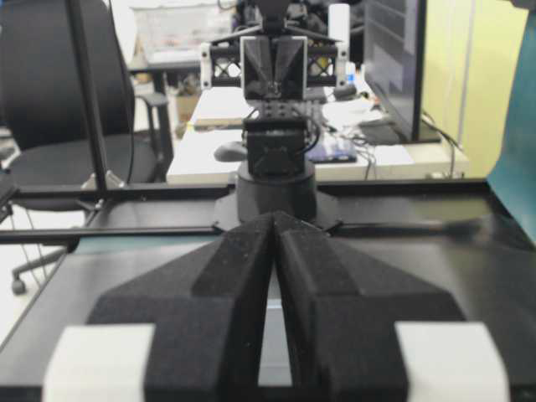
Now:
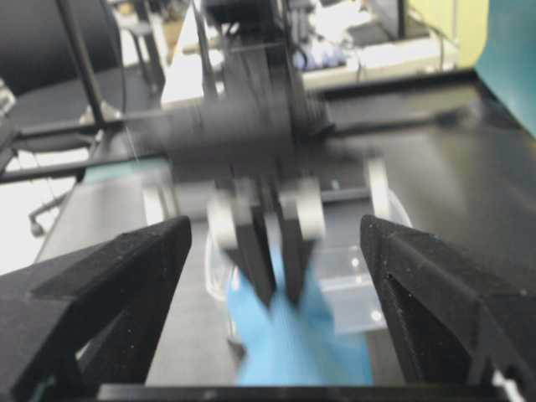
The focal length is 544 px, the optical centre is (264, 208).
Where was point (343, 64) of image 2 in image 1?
[353, 159]
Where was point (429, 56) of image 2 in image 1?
[439, 162]
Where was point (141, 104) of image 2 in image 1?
[146, 174]
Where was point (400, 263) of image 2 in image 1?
on the gripper
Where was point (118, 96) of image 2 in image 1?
[124, 164]
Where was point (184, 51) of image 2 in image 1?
[195, 126]
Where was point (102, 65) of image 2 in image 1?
[112, 130]
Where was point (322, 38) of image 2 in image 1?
[334, 131]
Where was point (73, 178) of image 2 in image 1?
[65, 246]
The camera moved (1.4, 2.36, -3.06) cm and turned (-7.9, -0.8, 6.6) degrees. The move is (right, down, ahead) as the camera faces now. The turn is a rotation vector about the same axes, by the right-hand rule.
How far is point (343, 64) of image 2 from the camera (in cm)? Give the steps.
Match in image 1: (353, 159)
Lens distortion: small
Without the rotation = (353, 159) rotated by (7.9, 0.8, -6.6) degrees = (352, 71)
Shift in x = 352 - 343 = 9 px, too small to triangulate
Estimated depth ≈ 116.1 cm
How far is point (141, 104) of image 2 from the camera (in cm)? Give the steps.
Match in image 1: (146, 174)
Lens distortion: small
Without the rotation = (146, 174) rotated by (7.9, 0.8, -6.6) degrees = (145, 112)
Shift in y = 112 - 104 = 8 px, too small to triangulate
Estimated depth ≈ 175.1 cm
